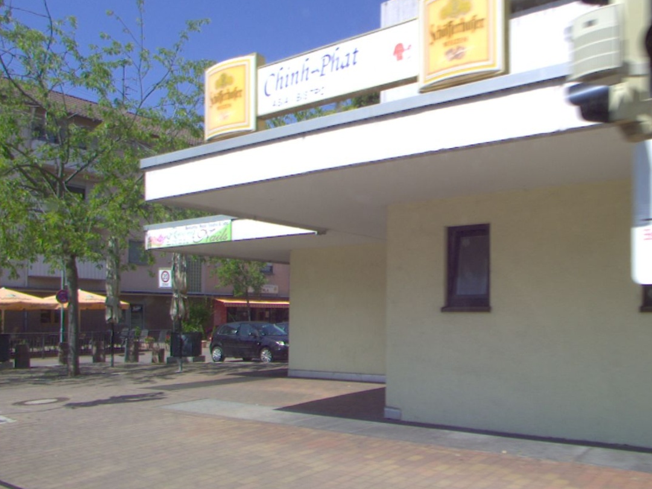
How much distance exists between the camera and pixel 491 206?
681 centimetres

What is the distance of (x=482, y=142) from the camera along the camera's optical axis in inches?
184

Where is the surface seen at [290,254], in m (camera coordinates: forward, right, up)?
(13.19, -0.73, -0.22)

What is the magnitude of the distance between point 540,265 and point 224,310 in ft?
120

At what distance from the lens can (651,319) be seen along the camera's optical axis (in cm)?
550

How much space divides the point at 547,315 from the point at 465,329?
102 cm

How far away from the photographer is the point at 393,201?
24.4 feet

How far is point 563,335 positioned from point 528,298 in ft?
1.85

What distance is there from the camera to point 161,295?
3837 centimetres

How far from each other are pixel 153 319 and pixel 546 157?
35334mm

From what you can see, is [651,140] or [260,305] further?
[260,305]

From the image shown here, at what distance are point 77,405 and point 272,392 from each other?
2.86 meters

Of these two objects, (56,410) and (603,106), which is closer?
(603,106)

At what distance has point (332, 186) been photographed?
21.9 ft

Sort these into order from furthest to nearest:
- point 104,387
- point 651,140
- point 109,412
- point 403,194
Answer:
point 104,387, point 109,412, point 403,194, point 651,140

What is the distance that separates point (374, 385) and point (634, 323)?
589 centimetres

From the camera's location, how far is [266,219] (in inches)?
352

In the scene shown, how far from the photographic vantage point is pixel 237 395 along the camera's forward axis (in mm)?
9864

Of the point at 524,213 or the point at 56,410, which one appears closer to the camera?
the point at 524,213

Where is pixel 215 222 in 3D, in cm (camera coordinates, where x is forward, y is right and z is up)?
(1163, -203, 38)

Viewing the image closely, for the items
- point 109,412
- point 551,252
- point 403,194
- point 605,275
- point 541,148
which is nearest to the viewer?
point 541,148

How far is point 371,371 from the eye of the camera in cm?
1151

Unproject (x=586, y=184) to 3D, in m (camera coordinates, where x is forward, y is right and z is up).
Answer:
(6.08, 2.79, 0.63)
